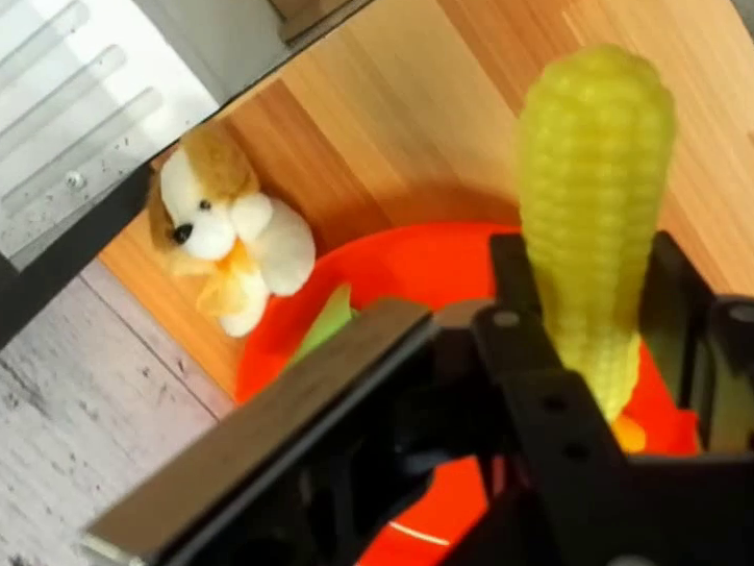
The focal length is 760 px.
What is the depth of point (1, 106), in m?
0.279
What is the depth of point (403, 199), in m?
0.278
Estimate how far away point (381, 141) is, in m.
0.269
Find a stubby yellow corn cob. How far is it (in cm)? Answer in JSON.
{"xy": [597, 158], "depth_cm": 13.9}
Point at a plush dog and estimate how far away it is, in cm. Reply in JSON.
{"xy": [211, 228], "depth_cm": 25.3}
